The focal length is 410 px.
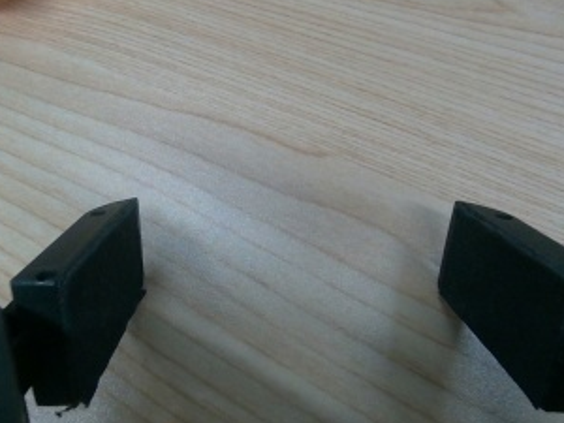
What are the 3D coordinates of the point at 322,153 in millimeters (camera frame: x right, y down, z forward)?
(12, -17, 122)

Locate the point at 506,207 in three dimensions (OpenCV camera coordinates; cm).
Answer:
(6.2, -0.1, 11.7)

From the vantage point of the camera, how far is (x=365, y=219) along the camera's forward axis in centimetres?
11.3

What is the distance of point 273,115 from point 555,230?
85 mm

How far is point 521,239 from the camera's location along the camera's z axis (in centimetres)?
7.4

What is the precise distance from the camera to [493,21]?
15.4 cm

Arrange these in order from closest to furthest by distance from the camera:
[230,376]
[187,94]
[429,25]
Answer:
[230,376] < [187,94] < [429,25]

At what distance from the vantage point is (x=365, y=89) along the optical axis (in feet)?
0.444

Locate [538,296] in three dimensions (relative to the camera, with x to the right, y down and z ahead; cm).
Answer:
(4.1, 1.3, 6.8)

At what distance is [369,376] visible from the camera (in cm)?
9.4

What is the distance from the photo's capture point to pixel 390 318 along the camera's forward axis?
10.1 cm

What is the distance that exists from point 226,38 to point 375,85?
54 millimetres

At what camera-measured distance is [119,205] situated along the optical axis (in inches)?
3.29

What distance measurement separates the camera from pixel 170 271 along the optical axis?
0.102 meters

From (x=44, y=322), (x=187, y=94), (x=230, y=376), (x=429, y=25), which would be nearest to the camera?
(x=44, y=322)

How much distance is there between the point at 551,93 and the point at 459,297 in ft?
0.298

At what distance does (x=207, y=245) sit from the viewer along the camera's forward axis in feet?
0.349

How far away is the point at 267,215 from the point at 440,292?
0.048 metres

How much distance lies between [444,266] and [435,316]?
12 mm

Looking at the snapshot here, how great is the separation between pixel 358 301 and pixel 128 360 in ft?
0.184

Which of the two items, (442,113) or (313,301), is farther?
(442,113)

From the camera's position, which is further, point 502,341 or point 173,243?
point 173,243

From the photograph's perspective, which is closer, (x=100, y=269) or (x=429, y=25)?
(x=100, y=269)
